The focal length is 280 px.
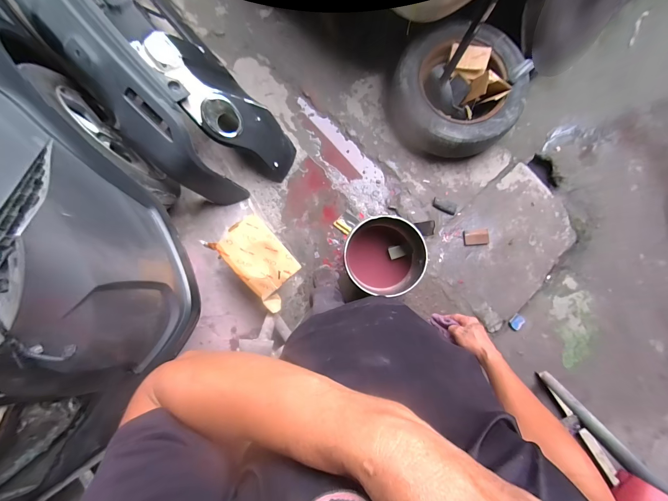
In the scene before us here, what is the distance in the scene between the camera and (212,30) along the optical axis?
1.453 m

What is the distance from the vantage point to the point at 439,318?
0.702 metres

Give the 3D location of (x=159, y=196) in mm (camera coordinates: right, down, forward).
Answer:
(-681, -210, 1107)

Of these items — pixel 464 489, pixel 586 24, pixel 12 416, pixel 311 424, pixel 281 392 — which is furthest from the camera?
pixel 586 24

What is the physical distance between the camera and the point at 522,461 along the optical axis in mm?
208

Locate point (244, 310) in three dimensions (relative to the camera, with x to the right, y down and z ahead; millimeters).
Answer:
(-438, 294, 1383)

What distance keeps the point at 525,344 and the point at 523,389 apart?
1103mm

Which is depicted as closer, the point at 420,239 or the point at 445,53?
the point at 420,239

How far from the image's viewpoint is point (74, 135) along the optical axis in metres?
0.825

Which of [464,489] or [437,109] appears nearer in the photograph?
[464,489]

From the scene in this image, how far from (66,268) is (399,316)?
24.71 inches

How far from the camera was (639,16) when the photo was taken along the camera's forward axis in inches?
54.90

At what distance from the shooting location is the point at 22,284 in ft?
1.583

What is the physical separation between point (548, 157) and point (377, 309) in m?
1.526

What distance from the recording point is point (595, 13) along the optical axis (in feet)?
3.907

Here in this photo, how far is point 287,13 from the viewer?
4.776 feet

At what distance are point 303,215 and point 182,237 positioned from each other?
2.014 ft

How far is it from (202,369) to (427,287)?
1.227 meters

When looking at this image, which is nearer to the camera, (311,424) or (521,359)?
(311,424)

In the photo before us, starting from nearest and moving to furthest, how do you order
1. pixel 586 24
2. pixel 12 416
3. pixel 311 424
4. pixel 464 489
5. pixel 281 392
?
pixel 464 489
pixel 311 424
pixel 281 392
pixel 12 416
pixel 586 24

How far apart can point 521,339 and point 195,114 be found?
5.716 ft

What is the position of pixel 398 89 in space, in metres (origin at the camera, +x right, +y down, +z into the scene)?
(0.292, -0.727, 1.284)

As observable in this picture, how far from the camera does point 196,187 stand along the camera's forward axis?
3.944 ft
